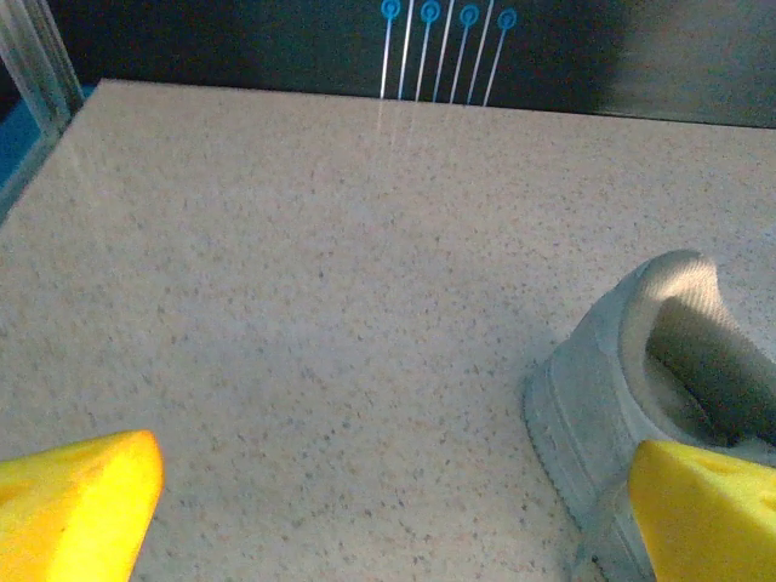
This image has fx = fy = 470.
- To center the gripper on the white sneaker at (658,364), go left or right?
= right
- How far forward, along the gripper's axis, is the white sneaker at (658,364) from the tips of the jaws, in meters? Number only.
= 0.13
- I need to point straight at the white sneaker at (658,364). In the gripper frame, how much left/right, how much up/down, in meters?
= 0.14 to the right / 0.07 down
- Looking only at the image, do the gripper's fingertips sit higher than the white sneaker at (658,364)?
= no
